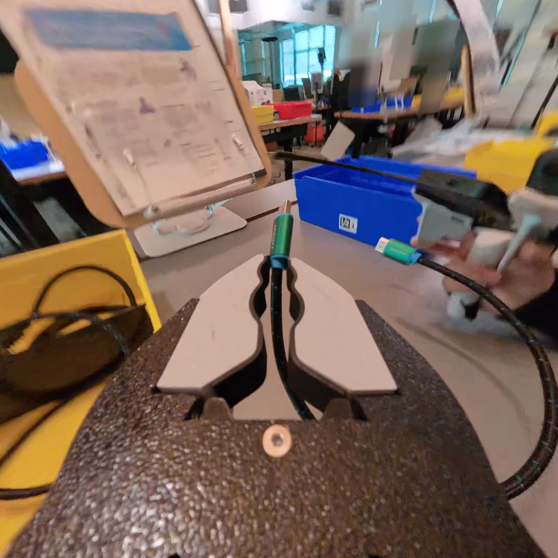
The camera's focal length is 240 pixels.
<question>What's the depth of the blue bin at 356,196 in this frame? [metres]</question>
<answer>Around 0.411 metres</answer>
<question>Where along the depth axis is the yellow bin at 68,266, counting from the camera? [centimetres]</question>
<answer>Around 29.7 centimetres</answer>
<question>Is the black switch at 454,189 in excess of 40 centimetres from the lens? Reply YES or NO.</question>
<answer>NO</answer>
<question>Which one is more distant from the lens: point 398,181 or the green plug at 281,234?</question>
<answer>Point 398,181</answer>
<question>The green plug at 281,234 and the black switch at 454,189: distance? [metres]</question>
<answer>Around 0.146 metres</answer>
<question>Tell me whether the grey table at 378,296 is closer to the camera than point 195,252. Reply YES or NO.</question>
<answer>YES</answer>
